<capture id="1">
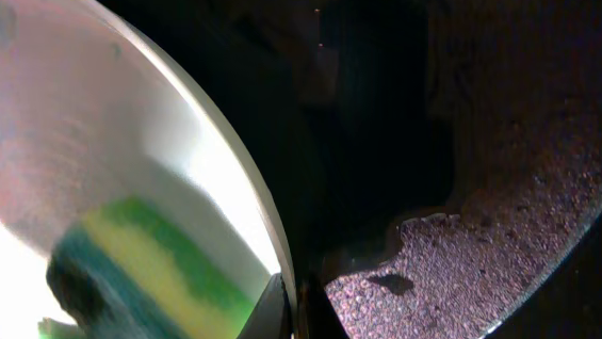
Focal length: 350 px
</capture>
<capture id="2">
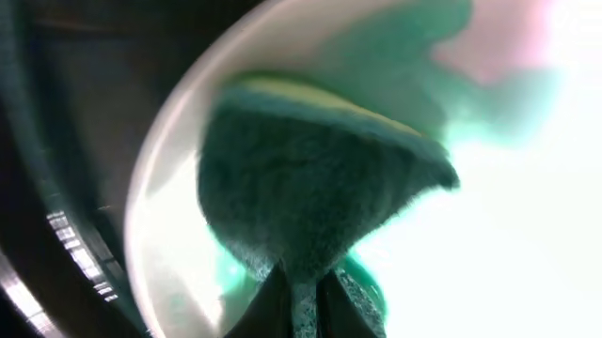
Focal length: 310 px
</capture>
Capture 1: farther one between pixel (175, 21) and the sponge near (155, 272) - The sponge near (155, 272).
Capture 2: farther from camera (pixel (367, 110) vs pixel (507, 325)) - Pixel (507, 325).
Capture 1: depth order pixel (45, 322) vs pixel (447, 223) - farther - Pixel (45, 322).
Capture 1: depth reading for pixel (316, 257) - 11.4cm.
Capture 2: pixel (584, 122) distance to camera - 8.7cm.
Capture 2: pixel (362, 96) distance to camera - 8.7cm.
